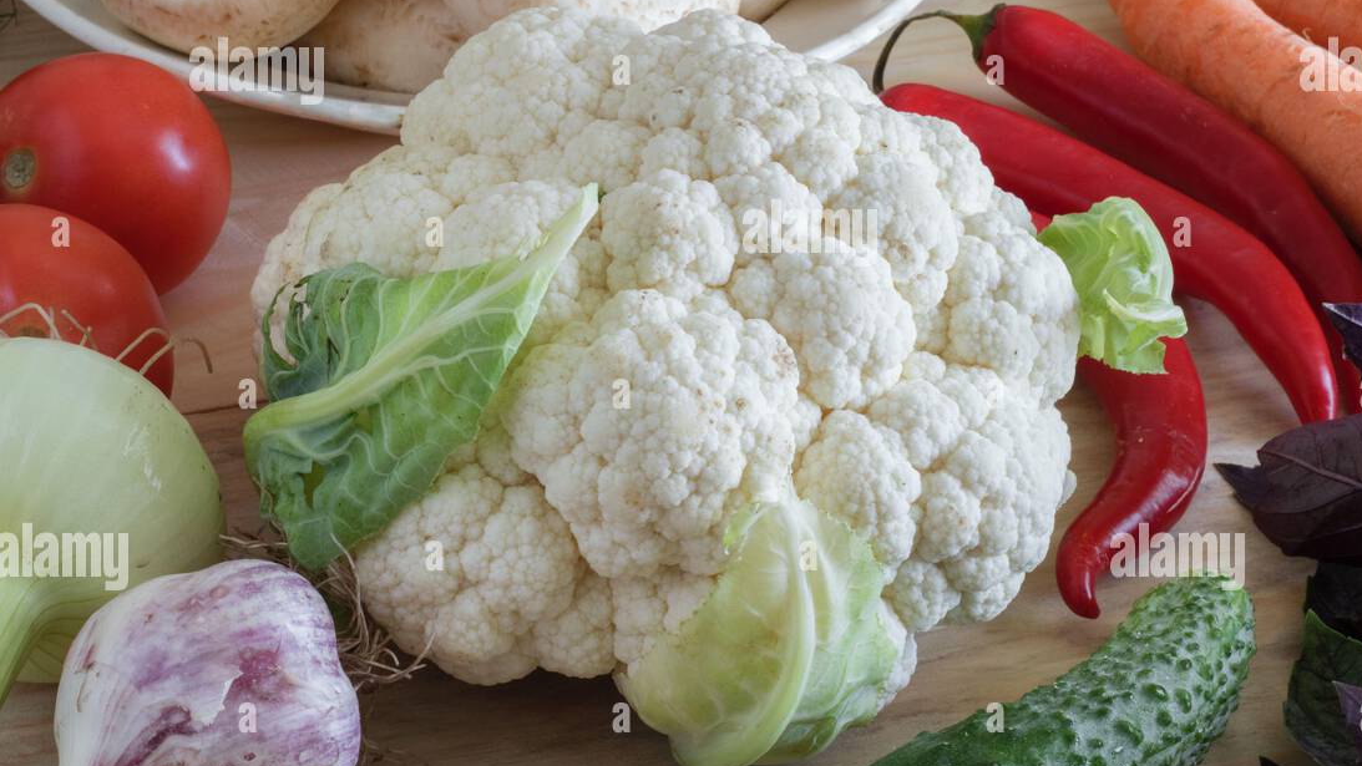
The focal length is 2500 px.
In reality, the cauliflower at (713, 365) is 6 inches wide.
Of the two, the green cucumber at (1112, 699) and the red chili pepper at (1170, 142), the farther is the red chili pepper.
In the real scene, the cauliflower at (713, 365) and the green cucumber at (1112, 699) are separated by 4 inches, point to point.
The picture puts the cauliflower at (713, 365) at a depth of 18 inches.
